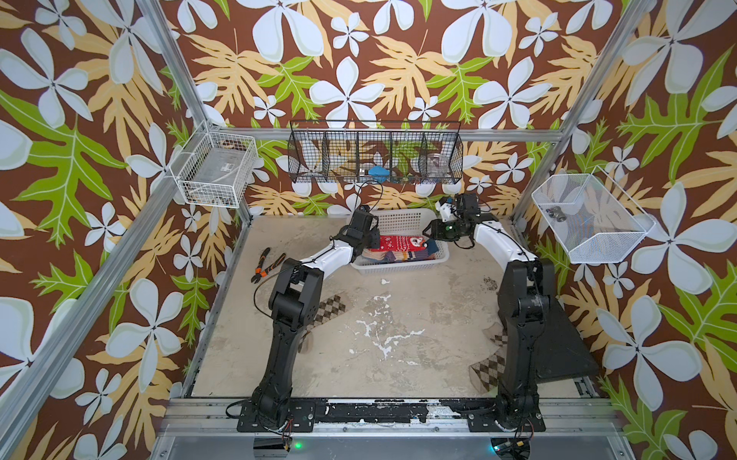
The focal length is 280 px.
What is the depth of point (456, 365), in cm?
84.7
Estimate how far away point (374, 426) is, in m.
0.747
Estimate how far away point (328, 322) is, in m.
0.928
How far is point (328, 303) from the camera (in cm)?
96.4
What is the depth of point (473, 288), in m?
1.009
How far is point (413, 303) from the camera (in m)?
0.971
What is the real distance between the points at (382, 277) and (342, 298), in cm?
17.0
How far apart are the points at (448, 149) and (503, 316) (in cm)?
60.0
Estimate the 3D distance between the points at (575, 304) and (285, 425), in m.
0.951
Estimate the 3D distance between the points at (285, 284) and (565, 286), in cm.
92.9
